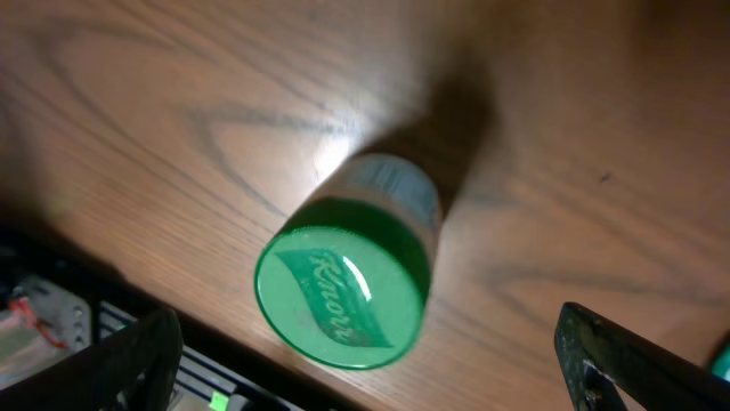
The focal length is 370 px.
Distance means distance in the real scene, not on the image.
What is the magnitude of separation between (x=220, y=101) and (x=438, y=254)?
15.0cm

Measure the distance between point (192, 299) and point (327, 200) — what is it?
20.0 centimetres

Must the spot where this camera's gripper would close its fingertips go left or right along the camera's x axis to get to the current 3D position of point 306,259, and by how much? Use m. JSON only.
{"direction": "left", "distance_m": 0.019}

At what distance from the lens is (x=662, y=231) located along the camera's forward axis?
172 millimetres

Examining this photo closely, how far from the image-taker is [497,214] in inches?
7.51

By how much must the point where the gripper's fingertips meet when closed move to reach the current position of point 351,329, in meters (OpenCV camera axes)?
(-0.003, 0.011, 0.041)

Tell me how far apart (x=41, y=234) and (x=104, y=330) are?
96 mm

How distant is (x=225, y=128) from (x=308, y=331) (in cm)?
13.0

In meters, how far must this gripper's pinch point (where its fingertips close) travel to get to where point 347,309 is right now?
0.038

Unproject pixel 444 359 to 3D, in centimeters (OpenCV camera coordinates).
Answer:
(5.4, 10.1, 24.0)

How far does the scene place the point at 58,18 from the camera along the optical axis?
214mm

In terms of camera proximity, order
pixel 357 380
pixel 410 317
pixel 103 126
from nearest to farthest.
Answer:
pixel 410 317 < pixel 103 126 < pixel 357 380

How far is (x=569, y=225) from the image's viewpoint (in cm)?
18.3

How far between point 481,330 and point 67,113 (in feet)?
0.983

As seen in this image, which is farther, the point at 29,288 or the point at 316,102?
the point at 29,288

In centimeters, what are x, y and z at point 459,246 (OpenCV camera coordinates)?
(5.4, 2.3, 20.4)

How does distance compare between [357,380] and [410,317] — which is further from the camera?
[357,380]

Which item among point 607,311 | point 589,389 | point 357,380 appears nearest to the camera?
point 589,389

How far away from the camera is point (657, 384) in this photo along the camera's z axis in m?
0.064

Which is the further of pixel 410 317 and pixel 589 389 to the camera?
pixel 410 317

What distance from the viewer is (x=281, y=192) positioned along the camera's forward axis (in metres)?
0.221

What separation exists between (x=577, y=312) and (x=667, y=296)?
14.3 centimetres

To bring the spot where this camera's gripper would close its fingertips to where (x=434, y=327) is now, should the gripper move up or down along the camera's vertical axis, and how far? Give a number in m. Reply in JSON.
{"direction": "down", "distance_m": 0.042}

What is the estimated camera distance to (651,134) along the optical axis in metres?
0.158

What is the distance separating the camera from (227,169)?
22.5 cm

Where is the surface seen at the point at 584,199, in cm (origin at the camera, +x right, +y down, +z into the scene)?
(10.7, -0.2, 17.6)

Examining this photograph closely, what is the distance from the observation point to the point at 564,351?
9.2 centimetres
